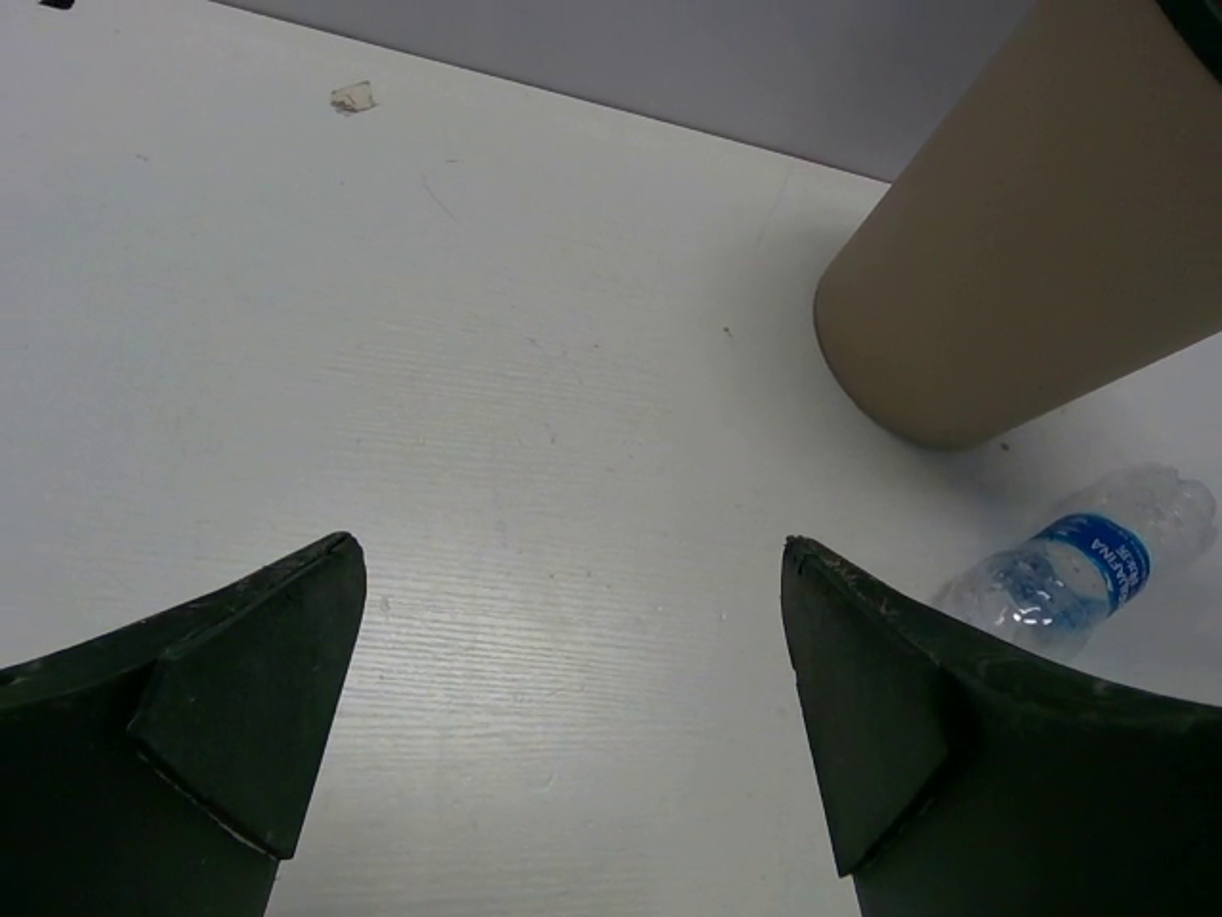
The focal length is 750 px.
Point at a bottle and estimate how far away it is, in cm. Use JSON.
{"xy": [1138, 524], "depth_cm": 42.5}
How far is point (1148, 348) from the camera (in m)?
0.35
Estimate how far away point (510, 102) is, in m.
0.48
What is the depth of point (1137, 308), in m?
0.33
